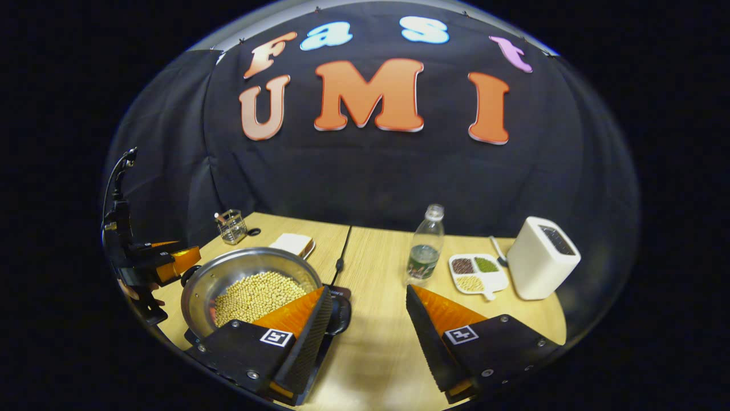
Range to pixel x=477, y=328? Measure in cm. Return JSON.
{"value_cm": 6.3}
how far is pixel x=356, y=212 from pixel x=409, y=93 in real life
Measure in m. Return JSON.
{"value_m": 0.536}
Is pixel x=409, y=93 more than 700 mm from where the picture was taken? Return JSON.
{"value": false}
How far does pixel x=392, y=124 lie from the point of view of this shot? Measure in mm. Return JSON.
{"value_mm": 516}
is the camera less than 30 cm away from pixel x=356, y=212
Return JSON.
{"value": false}
